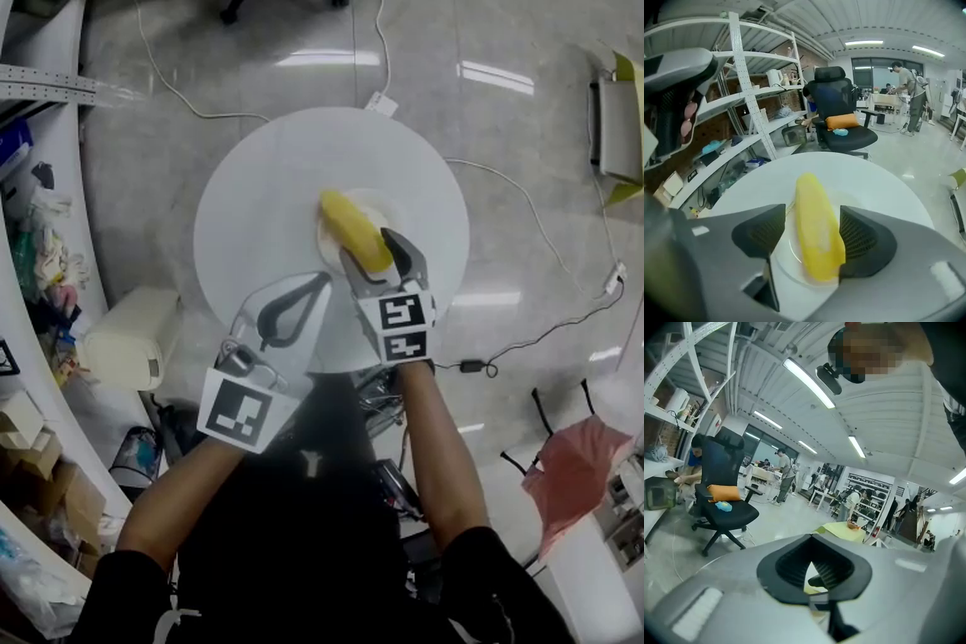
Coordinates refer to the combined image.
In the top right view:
please estimate depth for point (x=814, y=147)
Tell me briefly.
61.5 inches or so.
Guess how far point (x=851, y=130) is from the lens. Answer in a sentence.
The camera is 33.5 inches from point (x=851, y=130).
Which object, point (x=740, y=99) or point (x=890, y=124), has more distance to the camera? Answer in a sentence.
Point (x=890, y=124) is the more distant one.
